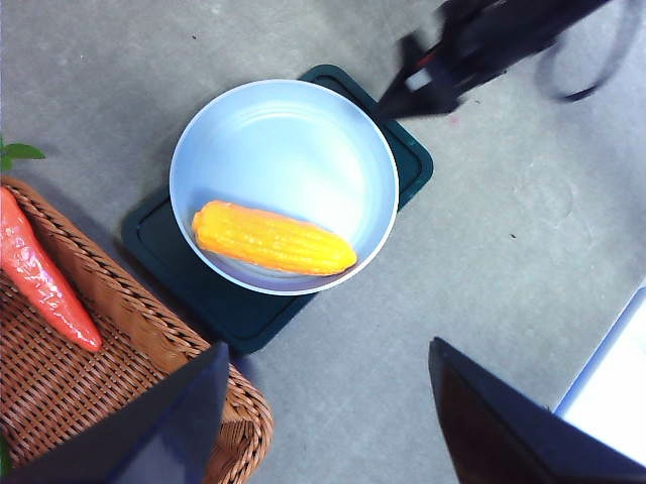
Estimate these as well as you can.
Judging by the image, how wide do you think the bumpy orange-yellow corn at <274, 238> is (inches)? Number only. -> 2
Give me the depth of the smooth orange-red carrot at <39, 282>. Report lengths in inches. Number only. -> 13
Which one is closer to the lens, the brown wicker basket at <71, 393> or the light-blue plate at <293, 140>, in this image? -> brown wicker basket
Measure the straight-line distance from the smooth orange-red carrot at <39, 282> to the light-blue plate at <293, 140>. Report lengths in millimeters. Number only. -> 246
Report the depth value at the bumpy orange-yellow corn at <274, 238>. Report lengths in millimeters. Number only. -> 383
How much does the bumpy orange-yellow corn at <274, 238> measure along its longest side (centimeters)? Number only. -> 14
